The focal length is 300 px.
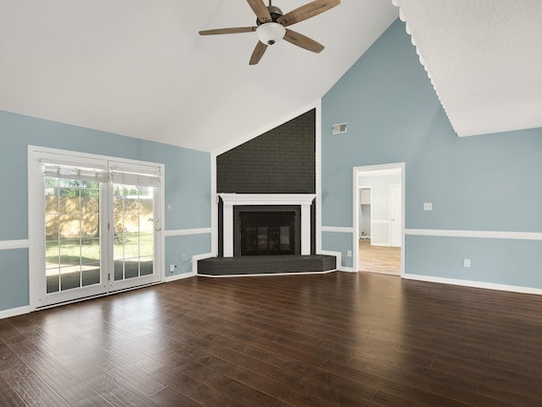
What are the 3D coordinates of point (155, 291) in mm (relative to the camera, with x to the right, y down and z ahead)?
(-1767, 1342, 4559)

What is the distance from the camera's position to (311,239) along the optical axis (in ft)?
20.3

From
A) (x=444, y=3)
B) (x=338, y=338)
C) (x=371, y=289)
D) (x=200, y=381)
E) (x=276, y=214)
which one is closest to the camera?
(x=444, y=3)

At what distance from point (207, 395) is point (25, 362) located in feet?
5.37

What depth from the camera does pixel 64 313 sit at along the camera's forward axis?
3.60 metres

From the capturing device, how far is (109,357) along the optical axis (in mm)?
2476

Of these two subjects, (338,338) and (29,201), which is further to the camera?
(29,201)

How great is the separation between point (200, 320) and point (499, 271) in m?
4.37

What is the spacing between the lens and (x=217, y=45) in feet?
12.5

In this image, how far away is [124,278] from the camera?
4598 millimetres

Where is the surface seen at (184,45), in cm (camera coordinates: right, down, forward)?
(-105, -191, 360)

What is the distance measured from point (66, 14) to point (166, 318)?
10.5ft

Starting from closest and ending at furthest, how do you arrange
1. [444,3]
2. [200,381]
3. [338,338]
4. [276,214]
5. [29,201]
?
[444,3]
[200,381]
[338,338]
[29,201]
[276,214]

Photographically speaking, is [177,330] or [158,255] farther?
[158,255]

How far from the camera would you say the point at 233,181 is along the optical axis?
6.03 meters

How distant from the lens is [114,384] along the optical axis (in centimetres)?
209

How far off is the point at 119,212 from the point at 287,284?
9.41 feet

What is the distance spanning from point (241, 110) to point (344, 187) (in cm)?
247

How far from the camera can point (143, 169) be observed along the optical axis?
4.84 meters

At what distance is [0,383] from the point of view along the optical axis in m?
2.12

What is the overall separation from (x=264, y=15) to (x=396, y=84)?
12.1 feet

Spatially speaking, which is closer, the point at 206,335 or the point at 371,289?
the point at 206,335

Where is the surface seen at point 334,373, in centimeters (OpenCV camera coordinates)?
(47, 125, 220)
